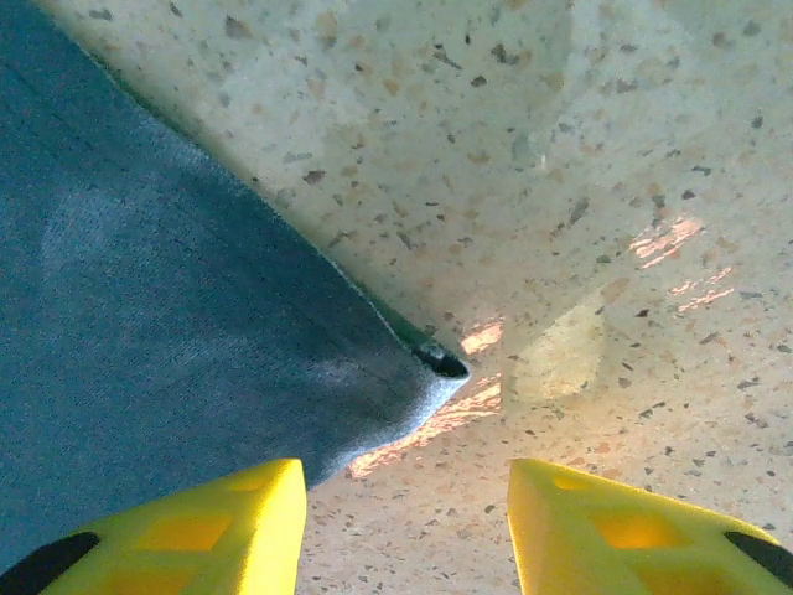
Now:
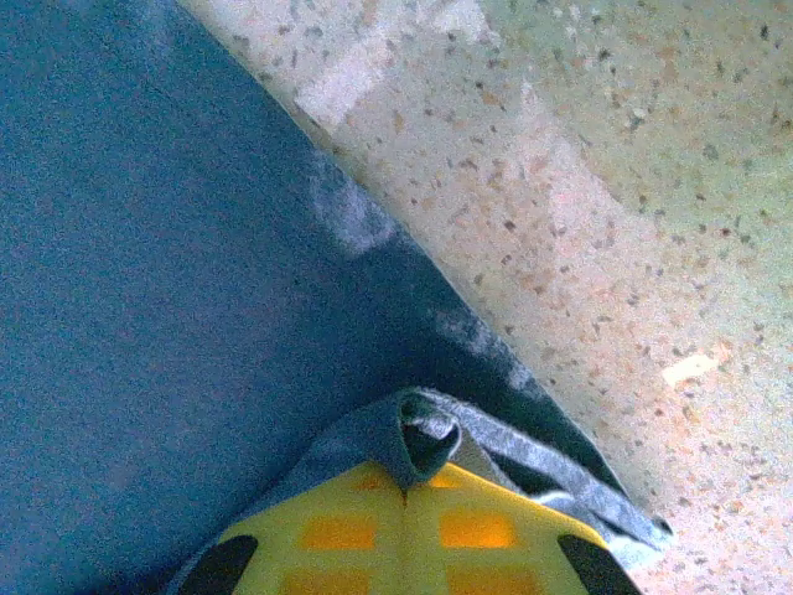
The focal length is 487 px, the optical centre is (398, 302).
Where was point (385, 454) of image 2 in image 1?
on the gripper
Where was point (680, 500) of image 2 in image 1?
[225, 22]
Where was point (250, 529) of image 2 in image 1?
on the gripper
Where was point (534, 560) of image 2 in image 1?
on the gripper
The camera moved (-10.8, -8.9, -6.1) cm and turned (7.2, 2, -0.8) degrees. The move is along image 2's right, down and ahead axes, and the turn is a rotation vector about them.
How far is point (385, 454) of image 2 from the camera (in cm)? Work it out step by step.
Match in image 1: it moves with the camera, so can't triangulate
Depth by eye ≈ 9.0 cm
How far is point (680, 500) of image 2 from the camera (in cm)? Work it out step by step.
Match in image 1: (225, 22)
Lens distortion: small
With the camera's turn undone = (225, 22) rotated by (-7.2, -2, 0.8) degrees = (220, 93)
Parallax in x = 220 - 680 = -460 px
Pixels from centre = 220 - 398 = -178 px
Depth = (focal length × move right - pixels from centre × move ahead) / parallax = (487 × (-10.8) - (-178) × (-6.1)) / (-460) = (-5259.6 - 1085.8) / (-460) = -6345.4 / (-460) = 13.8 cm
